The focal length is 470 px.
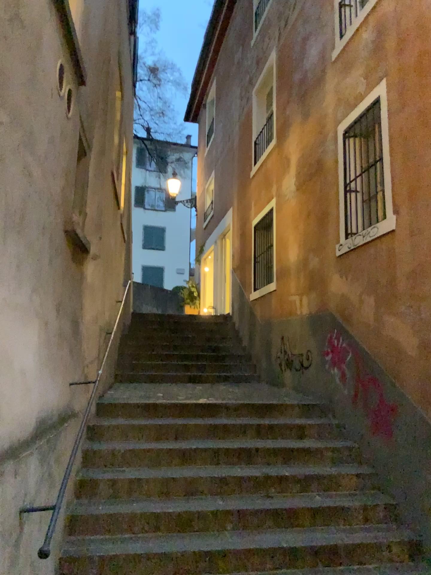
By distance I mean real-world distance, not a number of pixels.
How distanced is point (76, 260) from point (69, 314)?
638 mm

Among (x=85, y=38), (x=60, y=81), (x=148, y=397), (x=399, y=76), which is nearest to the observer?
(x=60, y=81)

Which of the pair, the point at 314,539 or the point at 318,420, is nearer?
the point at 314,539

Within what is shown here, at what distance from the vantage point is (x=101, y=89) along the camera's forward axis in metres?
4.53

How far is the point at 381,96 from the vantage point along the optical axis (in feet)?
14.3

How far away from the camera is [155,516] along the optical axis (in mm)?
3484

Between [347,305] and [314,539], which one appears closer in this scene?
[314,539]

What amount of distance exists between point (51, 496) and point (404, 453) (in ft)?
8.68

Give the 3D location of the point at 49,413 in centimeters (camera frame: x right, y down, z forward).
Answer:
(-106, 85, 306)

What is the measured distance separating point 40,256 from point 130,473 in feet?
6.29

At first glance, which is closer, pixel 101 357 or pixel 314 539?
pixel 314 539

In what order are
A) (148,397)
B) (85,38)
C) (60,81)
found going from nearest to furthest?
(60,81)
(85,38)
(148,397)

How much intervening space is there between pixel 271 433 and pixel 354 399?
86cm

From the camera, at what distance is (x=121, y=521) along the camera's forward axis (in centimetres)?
343

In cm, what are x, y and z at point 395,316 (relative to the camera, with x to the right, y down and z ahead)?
(152, 30, 399)

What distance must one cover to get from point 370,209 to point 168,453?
288 cm

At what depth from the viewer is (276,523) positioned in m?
3.57

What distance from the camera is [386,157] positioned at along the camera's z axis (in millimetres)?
4262

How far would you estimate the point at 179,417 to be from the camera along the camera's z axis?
4535mm

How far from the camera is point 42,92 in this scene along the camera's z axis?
2.90 meters

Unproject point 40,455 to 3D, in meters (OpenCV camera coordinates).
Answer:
(-0.97, 0.97, 2.64)

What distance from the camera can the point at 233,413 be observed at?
4715 millimetres

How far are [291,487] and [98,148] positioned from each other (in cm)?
374
